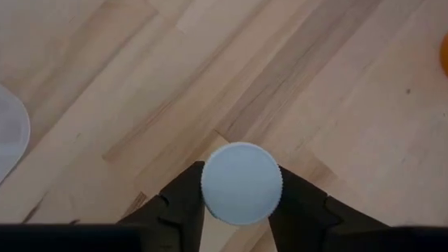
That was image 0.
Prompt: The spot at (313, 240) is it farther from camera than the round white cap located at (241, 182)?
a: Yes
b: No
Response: b

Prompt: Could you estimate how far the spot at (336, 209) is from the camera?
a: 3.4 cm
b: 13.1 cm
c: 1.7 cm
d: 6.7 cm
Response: d

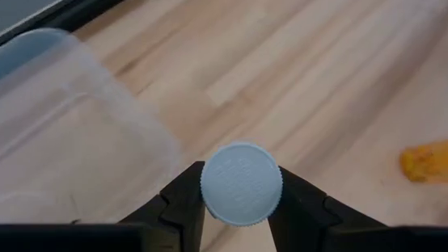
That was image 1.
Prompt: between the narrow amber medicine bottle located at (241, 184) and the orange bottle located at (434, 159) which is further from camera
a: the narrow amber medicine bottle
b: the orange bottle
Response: b

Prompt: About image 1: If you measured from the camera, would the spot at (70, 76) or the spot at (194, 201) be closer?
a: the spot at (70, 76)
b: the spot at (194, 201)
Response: b

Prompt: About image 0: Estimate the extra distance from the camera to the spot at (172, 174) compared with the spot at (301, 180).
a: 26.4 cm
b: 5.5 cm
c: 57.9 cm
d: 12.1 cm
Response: b

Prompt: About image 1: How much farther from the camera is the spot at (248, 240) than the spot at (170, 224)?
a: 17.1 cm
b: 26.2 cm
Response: a

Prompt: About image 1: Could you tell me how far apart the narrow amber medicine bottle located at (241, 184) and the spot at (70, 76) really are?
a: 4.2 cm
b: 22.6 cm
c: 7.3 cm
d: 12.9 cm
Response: b

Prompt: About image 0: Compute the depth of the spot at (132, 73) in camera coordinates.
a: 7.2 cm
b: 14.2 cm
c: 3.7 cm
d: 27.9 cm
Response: b

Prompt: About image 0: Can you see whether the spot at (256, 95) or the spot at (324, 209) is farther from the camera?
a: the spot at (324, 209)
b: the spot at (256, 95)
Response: b

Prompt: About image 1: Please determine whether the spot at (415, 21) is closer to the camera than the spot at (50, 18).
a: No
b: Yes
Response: a

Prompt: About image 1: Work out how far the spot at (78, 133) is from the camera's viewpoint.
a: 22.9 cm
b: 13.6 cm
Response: a

